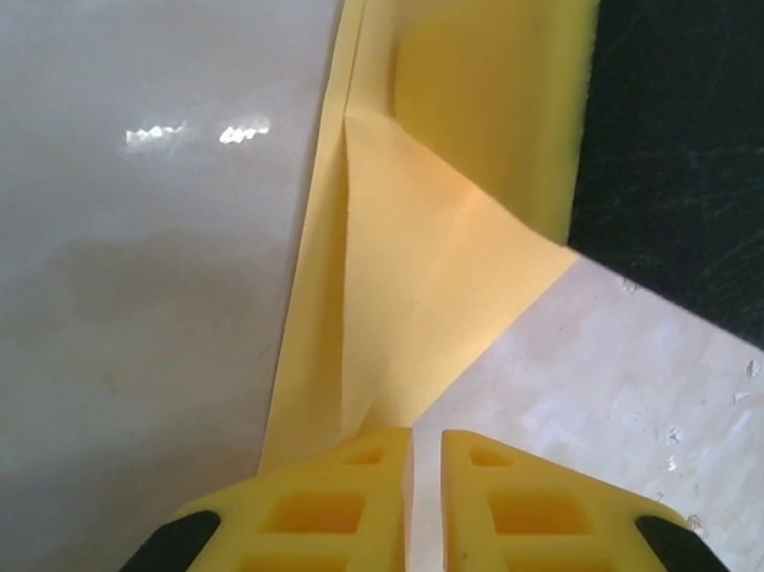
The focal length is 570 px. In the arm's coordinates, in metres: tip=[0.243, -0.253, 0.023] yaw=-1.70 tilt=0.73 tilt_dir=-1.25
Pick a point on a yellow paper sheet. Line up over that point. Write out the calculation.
Yellow paper sheet: pixel (416, 270)
Going straight down, the gripper lands at: (393, 431)
Error right in the image ≈ 0.005 m
Error up in the image ≈ 0.029 m
Image right, in the arm's axes = (cos(yaw), sin(yaw)) = (cos(-1.70), sin(-1.70)) = (-0.129, -0.992)
Image up, in the arm's axes = (-sin(yaw), cos(yaw)) = (0.992, -0.129)
Move = error right × image right + error up × image up = 0.005 × (-0.129, -0.992) + 0.029 × (0.992, -0.129) = (0.028, -0.009) m
New position = tip + move = (0.243, -0.253) + (0.028, -0.009) = (0.271, -0.262) m
Distance to move = √(0.028² + (-0.009)²) = 0.029 m
Lined up before the move (within 0.02 m)? 0.029 ≥ 0.02, so no
